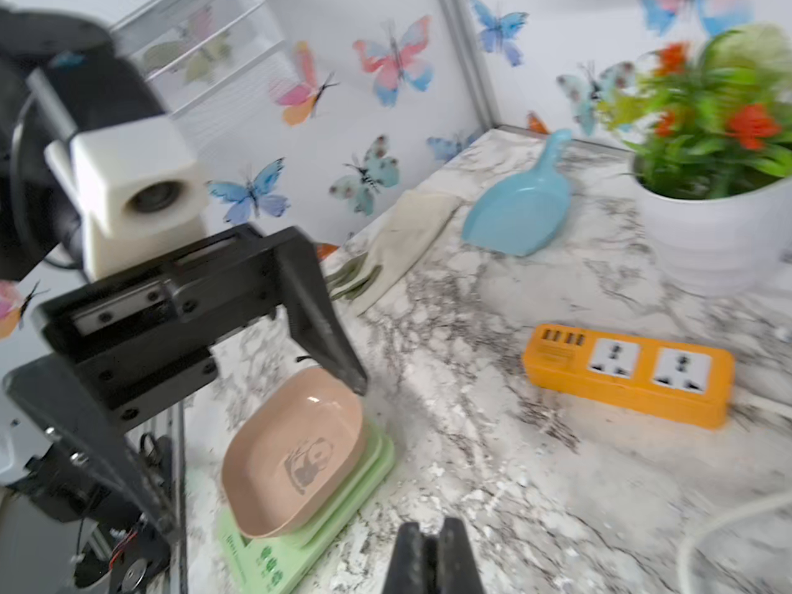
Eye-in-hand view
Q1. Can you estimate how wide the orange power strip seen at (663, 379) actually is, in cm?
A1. 5.4 centimetres

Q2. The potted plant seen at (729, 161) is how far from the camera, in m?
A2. 0.304 metres

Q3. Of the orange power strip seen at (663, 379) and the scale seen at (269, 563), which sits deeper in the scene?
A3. The scale

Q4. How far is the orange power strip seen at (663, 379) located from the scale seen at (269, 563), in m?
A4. 0.365 metres

